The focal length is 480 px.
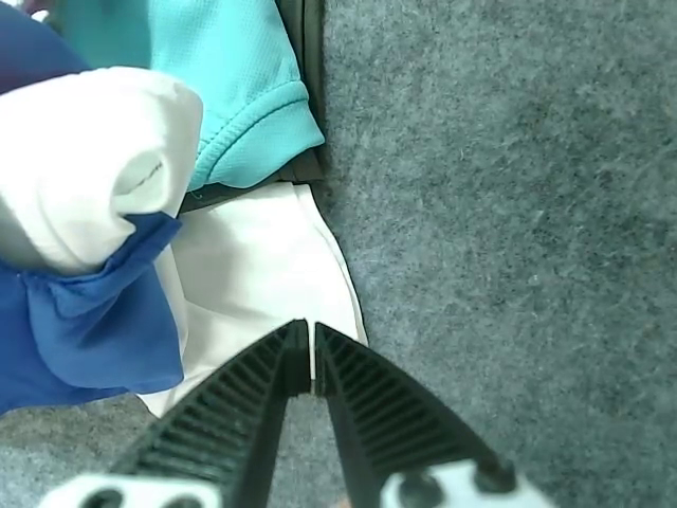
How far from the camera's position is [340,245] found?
236 mm

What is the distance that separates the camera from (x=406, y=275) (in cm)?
23.5

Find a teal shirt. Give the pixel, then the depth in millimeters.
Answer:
(222,85), 199 millimeters

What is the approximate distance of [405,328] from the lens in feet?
0.78

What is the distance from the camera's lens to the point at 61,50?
13.9 cm

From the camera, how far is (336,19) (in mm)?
223

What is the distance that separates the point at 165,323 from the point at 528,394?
0.18 meters

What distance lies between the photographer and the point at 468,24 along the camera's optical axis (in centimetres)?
22.1

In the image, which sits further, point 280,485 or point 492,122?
point 280,485

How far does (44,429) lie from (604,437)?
0.29 m

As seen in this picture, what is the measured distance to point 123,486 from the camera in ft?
0.24

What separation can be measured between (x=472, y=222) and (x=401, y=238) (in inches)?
1.37

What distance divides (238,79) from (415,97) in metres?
0.08

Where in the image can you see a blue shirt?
(85, 318)

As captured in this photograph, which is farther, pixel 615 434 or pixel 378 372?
pixel 615 434

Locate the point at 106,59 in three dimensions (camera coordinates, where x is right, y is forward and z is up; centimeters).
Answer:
(-9.4, 19.6, 8.0)

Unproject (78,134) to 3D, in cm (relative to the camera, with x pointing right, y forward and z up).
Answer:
(-5.6, 10.4, 2.6)

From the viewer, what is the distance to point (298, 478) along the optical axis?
25.1 cm

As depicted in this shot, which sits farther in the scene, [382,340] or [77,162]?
[382,340]

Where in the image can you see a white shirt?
(254,265)
